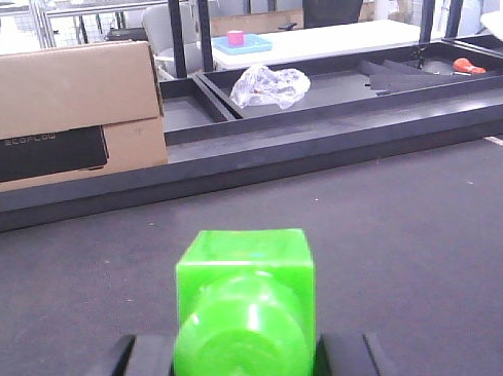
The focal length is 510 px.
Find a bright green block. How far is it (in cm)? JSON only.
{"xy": [244, 268], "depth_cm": 10.8}
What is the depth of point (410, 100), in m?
1.383
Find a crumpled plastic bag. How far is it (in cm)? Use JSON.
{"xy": [272, 85], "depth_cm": 184.3}
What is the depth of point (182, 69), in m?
1.993
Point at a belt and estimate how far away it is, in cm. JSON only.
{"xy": [458, 236], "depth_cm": 82.9}
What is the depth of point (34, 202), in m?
0.914
